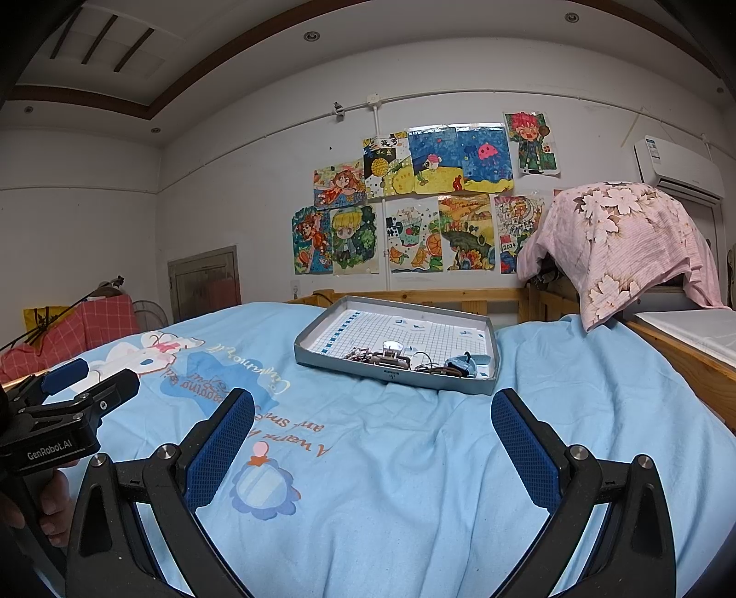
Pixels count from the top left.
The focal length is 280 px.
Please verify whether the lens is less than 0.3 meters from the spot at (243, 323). No.
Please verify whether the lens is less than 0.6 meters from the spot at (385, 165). No.
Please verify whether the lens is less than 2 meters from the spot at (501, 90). Yes.
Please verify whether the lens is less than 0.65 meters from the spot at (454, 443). Yes.
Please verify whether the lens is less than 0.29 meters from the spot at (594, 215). No.
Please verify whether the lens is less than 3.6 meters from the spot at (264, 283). Yes.
